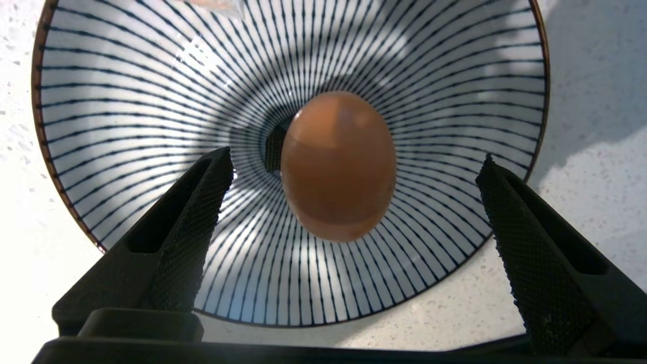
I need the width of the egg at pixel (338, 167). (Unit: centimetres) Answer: Just about 4.1 cm.
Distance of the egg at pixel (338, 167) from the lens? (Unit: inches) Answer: The depth is 4.3 in.
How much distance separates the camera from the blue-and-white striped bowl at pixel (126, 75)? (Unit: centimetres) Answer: 11.8 cm from the camera.
